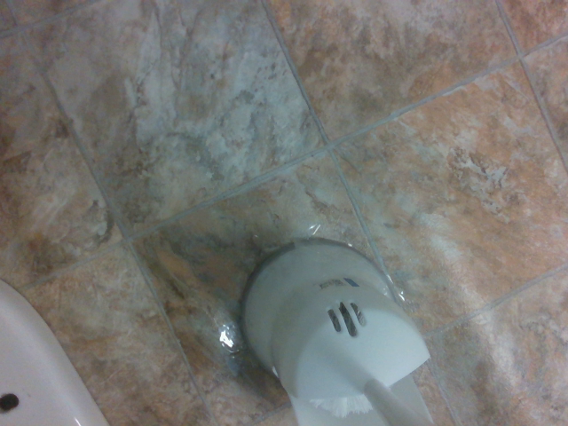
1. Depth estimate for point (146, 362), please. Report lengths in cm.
around 48.1 centimeters
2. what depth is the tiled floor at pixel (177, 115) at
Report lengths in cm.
around 47.2 centimeters
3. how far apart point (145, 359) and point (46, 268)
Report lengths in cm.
around 11.7 centimeters
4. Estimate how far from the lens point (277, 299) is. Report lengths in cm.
around 42.6 centimeters
